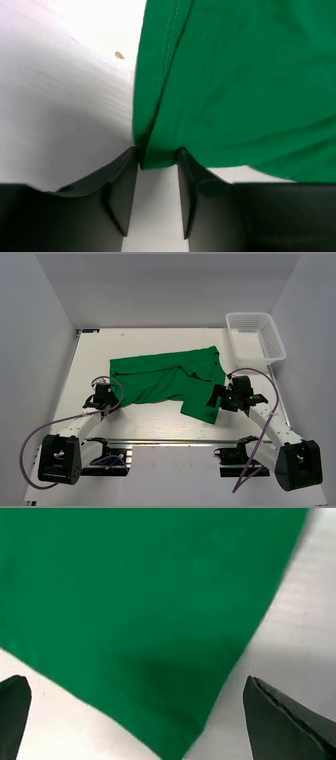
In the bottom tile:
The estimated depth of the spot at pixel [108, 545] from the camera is 18.8 cm.
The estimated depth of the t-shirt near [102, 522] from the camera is 18.6 cm.
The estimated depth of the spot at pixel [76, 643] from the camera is 21.6 cm.
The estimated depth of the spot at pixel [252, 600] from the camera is 17.1 cm.
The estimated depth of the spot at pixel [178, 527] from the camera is 17.2 cm.
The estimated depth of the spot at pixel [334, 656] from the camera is 16.7 cm.
